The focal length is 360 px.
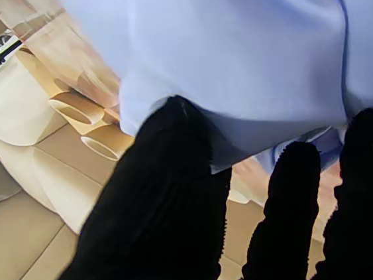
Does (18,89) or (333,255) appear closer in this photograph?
(333,255)

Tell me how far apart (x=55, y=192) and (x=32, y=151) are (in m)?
0.159

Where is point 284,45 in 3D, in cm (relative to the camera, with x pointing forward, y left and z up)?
(9.7, -2.7, 2.6)

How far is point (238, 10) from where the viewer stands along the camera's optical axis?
0.316 ft

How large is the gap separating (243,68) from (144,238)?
5.8 cm

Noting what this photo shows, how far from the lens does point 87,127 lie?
0.702m

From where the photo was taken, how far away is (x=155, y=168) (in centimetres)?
7.4

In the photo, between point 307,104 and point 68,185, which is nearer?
point 307,104

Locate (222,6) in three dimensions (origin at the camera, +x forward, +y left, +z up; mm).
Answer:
(97, -10, 35)

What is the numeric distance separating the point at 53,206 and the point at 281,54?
55.1 centimetres

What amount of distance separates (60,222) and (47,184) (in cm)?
8.9

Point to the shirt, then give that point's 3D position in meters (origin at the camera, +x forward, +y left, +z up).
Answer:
(259, 7), at (0.095, -0.019, 0.035)

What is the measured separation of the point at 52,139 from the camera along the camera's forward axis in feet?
2.390

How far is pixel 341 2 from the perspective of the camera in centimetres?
9.2

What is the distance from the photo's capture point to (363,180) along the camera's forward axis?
0.325 feet

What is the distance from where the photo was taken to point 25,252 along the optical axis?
539 millimetres

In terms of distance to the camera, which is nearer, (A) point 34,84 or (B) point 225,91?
(B) point 225,91

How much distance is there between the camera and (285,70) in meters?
0.100
